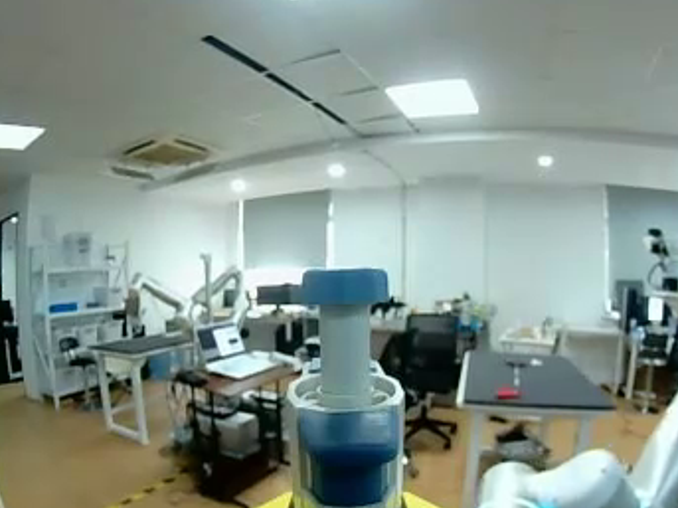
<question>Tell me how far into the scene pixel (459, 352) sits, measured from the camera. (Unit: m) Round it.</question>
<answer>3.5 m.</answer>
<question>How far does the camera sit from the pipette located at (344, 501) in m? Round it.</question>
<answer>0.1 m.</answer>
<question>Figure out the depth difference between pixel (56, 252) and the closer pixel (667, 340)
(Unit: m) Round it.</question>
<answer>0.5 m.</answer>
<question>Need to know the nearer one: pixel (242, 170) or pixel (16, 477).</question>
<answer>Pixel (16, 477).</answer>
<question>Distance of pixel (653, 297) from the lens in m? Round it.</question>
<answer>4.0 m.</answer>
